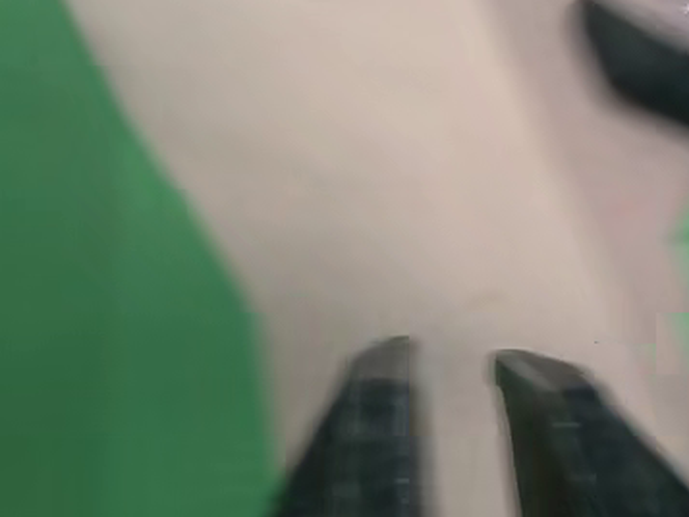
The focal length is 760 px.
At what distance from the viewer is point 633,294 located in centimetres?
24.7

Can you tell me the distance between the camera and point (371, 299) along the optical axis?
0.586ft

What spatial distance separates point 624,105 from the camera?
0.321 metres

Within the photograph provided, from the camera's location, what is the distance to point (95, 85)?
169 mm

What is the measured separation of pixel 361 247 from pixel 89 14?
3.24 inches

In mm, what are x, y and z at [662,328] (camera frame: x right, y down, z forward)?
(108, 24, 247)

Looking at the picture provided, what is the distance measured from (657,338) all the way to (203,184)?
6.22 inches

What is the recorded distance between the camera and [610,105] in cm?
31.3

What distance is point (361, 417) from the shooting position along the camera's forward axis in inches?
3.00

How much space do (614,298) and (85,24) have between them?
0.566ft

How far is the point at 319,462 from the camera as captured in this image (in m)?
0.071

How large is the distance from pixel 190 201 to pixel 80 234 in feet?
0.082

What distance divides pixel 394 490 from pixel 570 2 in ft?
1.070

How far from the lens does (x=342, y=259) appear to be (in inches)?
7.11

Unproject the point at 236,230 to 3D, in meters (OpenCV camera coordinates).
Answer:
(-0.023, -0.006, 0.168)

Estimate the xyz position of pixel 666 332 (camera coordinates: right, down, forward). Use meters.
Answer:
(0.109, 0.025, 0.247)

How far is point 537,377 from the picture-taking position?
0.270ft
